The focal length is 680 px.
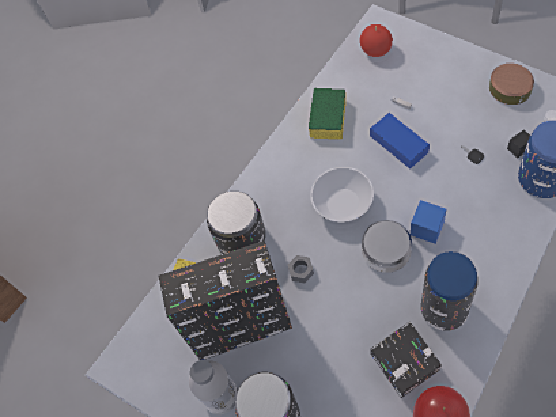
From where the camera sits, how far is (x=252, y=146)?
2.451 metres

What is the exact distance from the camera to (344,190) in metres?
1.226

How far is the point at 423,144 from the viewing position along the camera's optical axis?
1.222m

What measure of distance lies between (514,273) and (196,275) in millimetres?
527

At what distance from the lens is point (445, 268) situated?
98.3cm

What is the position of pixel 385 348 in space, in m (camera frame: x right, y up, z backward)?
(0.167, -0.215, -1.056)

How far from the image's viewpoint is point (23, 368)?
2.170 m

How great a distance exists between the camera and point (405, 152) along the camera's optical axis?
3.998 ft

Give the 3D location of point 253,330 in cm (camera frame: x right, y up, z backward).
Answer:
(-3.4, -18.6, -107.9)

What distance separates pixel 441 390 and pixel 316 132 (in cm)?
52.7

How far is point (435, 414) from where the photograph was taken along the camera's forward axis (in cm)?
95.6

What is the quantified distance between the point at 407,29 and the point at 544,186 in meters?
0.479

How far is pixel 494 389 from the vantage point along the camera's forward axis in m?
1.940

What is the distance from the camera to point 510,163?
121.2 centimetres

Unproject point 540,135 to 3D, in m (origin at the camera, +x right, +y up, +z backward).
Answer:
(0.438, 0.121, -1.082)
